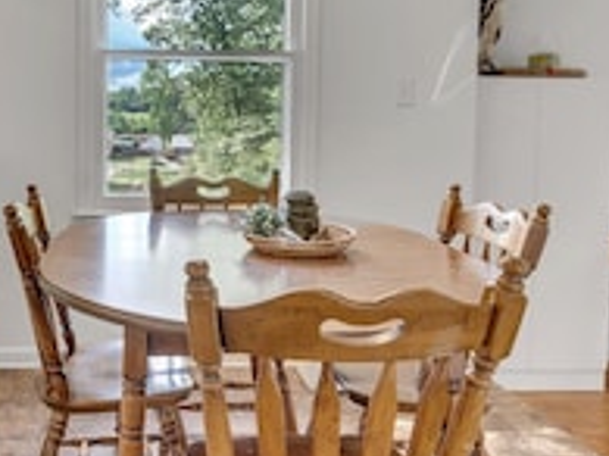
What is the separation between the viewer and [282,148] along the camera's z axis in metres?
3.88

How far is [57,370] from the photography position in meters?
2.01

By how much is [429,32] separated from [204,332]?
2901 millimetres

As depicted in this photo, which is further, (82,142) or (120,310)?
(82,142)

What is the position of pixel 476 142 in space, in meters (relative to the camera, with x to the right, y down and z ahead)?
(0.70, -0.37, 4.02)

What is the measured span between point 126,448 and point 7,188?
7.08 ft

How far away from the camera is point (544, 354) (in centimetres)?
411

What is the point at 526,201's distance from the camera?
4036 mm

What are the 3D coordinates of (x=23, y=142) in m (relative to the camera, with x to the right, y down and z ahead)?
(-1.18, -0.36, 3.58)

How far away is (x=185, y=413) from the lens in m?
3.23

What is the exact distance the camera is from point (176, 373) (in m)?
2.13

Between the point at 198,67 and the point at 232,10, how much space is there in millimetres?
276

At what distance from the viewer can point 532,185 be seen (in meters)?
4.03

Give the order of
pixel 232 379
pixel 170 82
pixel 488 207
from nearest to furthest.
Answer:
pixel 488 207 → pixel 232 379 → pixel 170 82

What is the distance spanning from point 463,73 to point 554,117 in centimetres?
42

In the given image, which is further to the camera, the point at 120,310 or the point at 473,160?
the point at 473,160

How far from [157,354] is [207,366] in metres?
0.90

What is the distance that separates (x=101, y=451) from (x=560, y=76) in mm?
2531

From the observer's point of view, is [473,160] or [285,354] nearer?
[285,354]

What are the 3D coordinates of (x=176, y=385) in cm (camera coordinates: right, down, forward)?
(-30, 35, 202)

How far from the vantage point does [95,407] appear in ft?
6.53

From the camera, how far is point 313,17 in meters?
3.77

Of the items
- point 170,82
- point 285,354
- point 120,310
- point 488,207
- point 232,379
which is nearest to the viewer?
point 285,354
